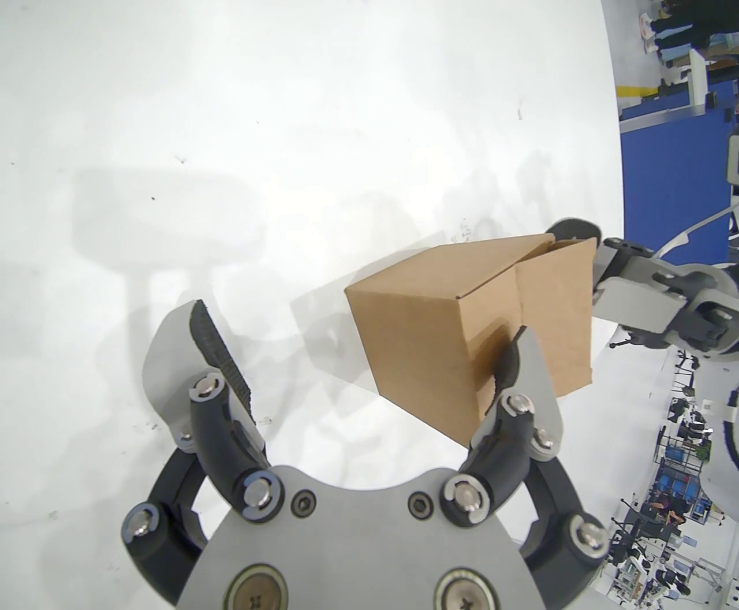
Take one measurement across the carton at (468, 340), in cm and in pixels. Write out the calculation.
True size ≈ 12.0 cm
Edges: (371, 373), (590, 300)
Size in the image = √((590 - 371)² + (373 - 300)²) = 231 px
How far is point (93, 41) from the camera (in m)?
0.09
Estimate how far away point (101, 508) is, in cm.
11.0
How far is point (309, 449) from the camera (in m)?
0.16
